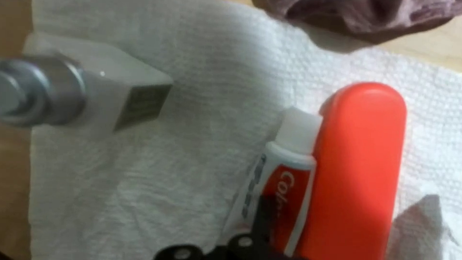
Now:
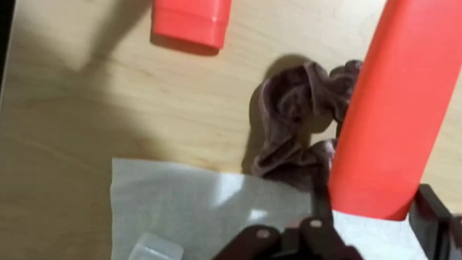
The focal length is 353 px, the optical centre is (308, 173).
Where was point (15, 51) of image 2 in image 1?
out of view
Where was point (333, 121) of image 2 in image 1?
out of view
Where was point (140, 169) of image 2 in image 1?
out of view
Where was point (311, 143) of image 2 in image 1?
out of view
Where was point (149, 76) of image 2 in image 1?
out of view
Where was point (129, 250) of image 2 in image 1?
hidden
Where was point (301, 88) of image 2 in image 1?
out of view
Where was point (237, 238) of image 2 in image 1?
on the gripper
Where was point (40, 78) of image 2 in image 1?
out of view
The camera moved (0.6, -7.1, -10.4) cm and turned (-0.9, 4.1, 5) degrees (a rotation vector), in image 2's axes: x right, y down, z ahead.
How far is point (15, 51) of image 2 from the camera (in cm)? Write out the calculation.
Match in image 1: out of view, so can't triangulate
Depth by eye ≈ 21.5 cm
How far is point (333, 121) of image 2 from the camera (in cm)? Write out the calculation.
Match in image 1: out of view, so can't triangulate
Depth by eye ≈ 25.4 cm
